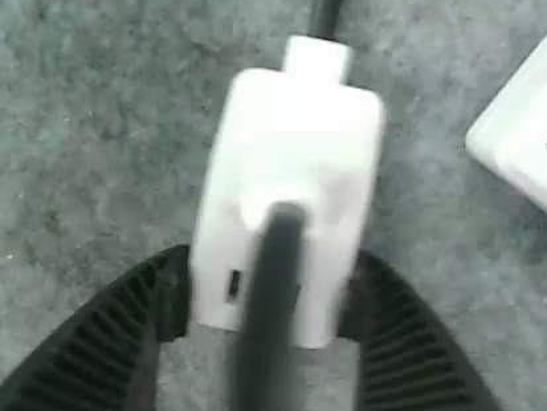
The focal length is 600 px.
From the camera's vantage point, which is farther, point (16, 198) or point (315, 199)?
point (16, 198)

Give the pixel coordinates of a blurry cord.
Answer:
[266, 361]

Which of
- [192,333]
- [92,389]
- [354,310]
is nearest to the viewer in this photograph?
[92,389]

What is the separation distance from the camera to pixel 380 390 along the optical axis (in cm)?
9.3

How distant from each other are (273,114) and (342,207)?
0.020 metres

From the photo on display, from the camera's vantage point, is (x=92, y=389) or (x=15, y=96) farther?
(x=15, y=96)

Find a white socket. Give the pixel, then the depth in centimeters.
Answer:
(294, 142), 10.4 centimeters

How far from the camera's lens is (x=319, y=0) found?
0.119m

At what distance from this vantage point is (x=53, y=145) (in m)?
0.129

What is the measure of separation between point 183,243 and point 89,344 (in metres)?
0.038

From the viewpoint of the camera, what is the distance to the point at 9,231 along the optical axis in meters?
0.133

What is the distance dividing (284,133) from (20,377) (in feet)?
0.184

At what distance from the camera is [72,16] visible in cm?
12.3

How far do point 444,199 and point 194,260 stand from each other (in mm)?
53

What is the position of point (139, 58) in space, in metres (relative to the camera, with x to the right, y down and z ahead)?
(-0.028, -0.031, 0.124)

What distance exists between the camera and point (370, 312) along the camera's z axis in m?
0.108

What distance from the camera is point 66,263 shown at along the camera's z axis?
0.134 metres

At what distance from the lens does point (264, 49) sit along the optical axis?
12.1 centimetres

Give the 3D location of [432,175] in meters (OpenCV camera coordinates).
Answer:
(0.033, -0.006, 0.124)
